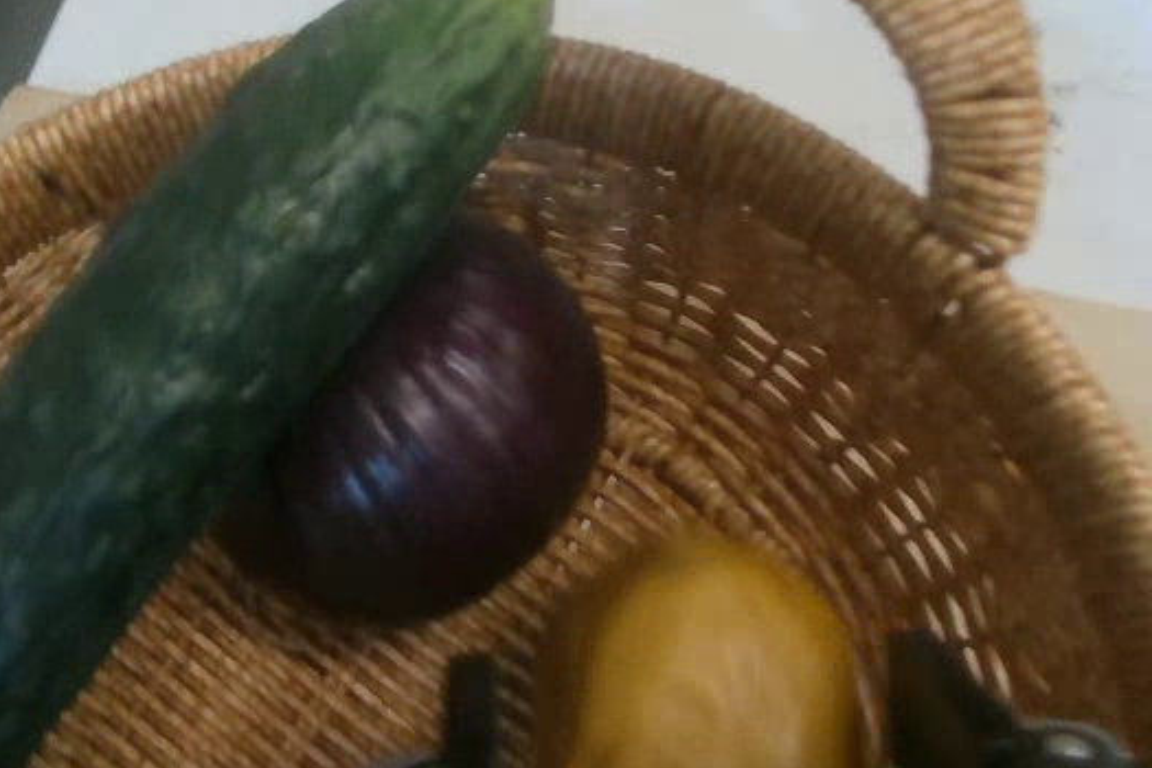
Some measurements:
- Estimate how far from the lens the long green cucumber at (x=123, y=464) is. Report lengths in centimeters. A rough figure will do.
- It's 20 centimeters away.
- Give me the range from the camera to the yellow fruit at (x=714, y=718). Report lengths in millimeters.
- Estimated at 199 millimeters.
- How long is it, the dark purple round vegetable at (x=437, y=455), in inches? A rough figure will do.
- around 3 inches
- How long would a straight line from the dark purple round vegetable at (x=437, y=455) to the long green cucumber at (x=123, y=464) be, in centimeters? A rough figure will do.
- Approximately 5 centimeters.
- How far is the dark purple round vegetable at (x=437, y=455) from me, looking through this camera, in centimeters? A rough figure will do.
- The depth is 23 centimeters.
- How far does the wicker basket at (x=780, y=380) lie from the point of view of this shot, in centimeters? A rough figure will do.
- 26 centimeters.
